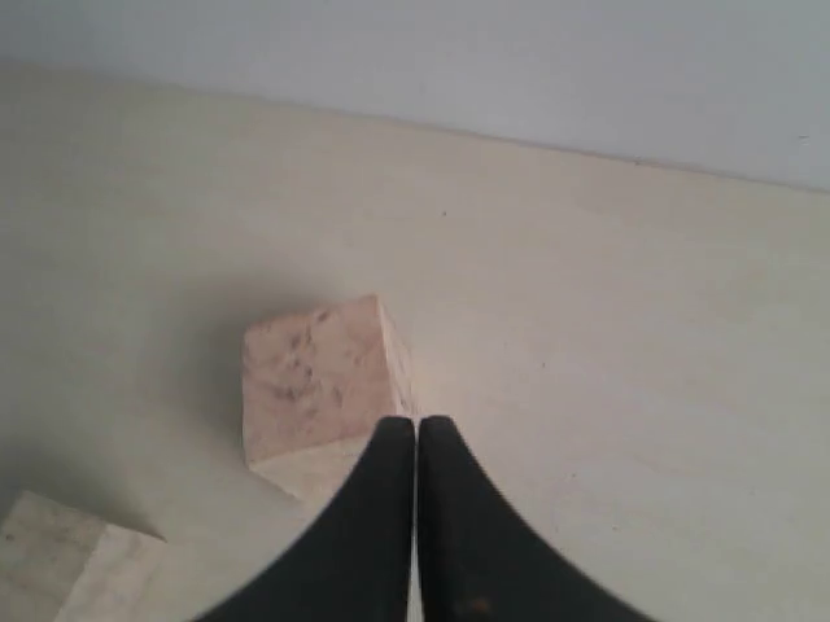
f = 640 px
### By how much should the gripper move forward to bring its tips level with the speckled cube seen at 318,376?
Measured along the approach axis, the fingertips are short of the speckled cube seen at 318,376 by 0.17 meters.

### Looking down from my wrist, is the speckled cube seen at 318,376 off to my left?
Yes

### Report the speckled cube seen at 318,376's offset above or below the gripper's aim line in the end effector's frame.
For the arm to point straight at the speckled cube seen at 318,376, its up/down shift in the end effector's frame is 0.08 meters down.

